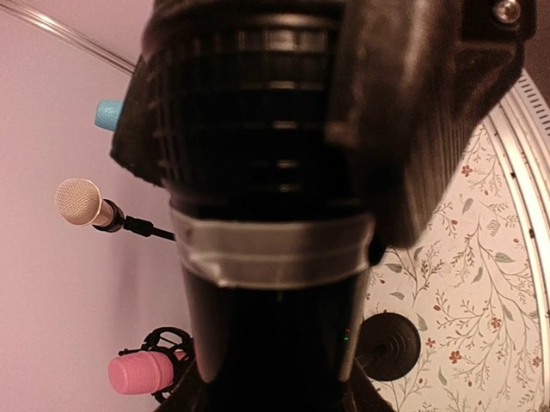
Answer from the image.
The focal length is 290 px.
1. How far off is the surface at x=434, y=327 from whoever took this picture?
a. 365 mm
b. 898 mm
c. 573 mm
a
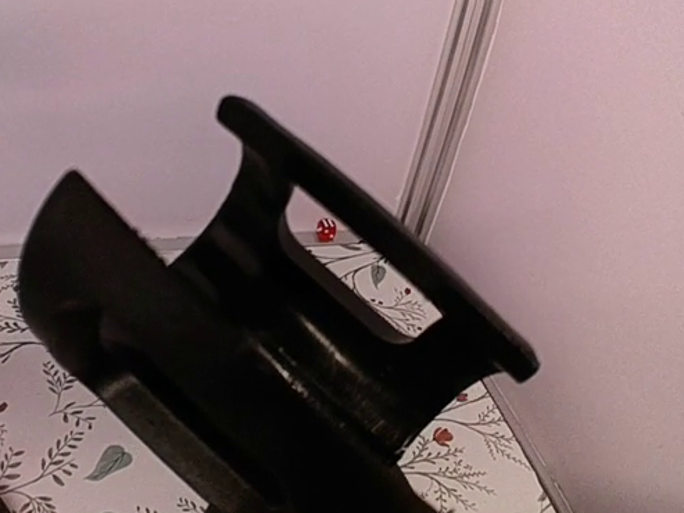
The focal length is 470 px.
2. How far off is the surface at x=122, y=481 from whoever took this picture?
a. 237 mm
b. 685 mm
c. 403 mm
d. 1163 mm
a
